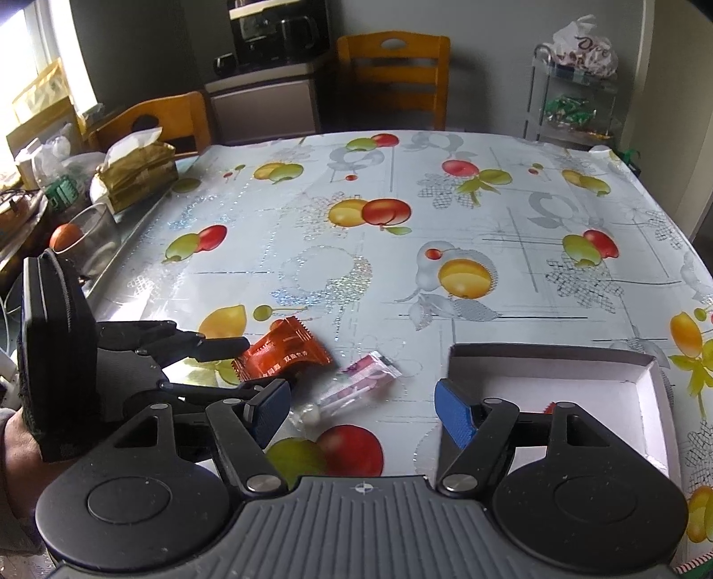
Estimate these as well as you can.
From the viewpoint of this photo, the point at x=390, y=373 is 261 mm away.
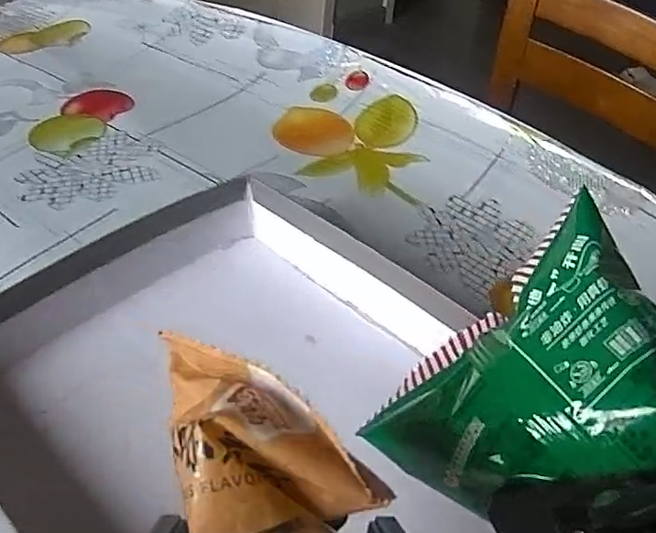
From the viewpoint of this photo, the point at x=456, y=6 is 3078 mm away.
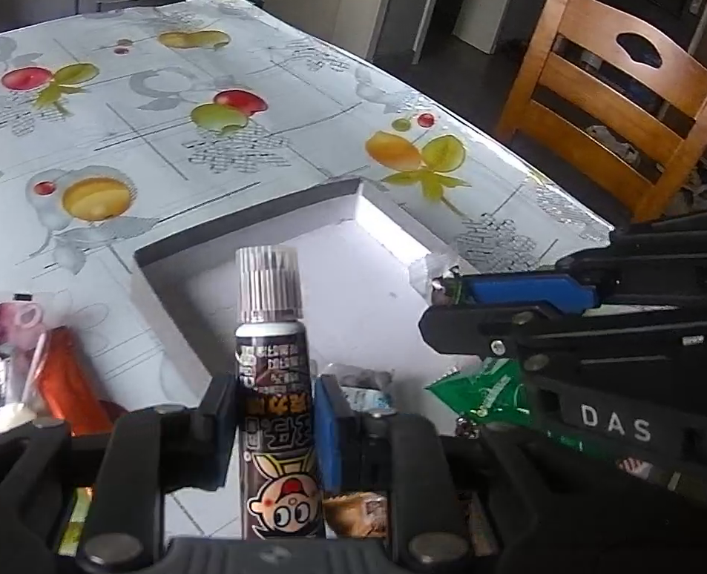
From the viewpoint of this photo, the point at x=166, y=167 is 428 mm away.
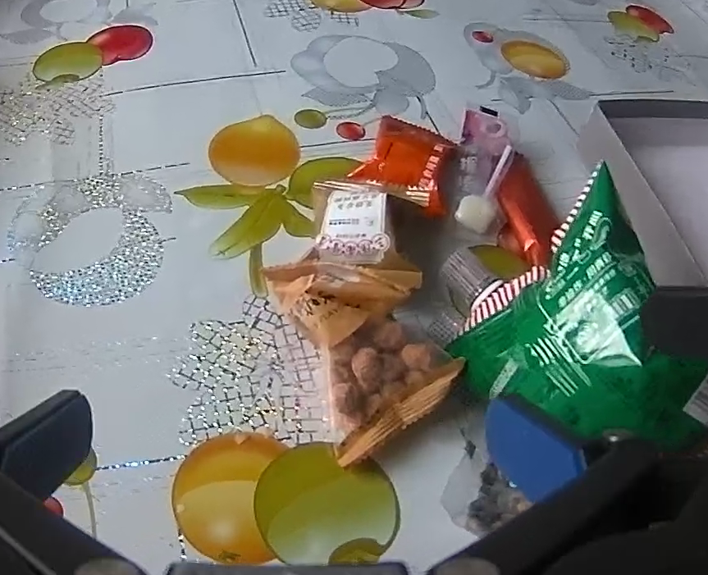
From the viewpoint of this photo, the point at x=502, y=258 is 319 mm away.
